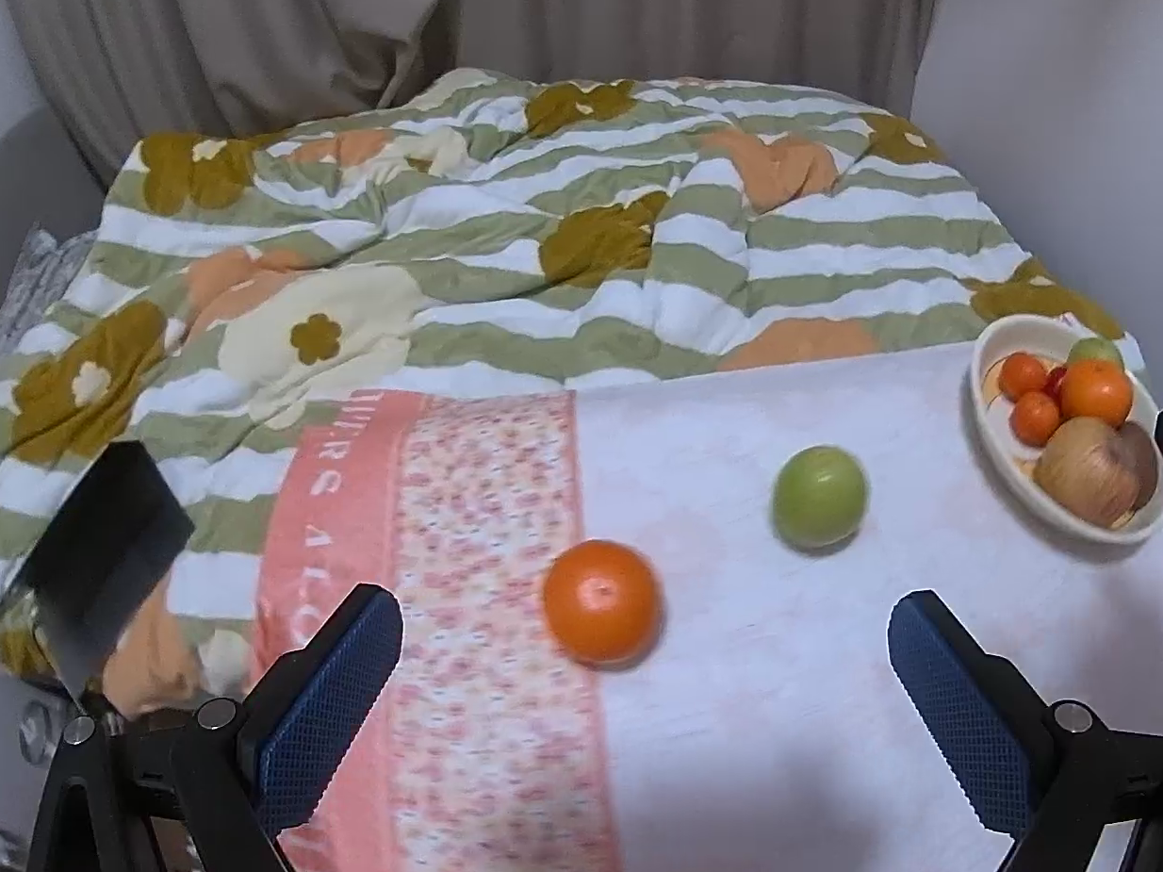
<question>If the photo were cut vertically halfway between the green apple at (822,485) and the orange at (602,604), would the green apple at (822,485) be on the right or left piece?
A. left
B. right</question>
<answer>B.</answer>
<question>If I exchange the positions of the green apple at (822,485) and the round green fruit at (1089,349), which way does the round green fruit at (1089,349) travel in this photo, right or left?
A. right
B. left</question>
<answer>B.</answer>
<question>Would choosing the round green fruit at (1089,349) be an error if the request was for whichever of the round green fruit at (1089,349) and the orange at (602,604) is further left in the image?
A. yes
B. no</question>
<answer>A.</answer>
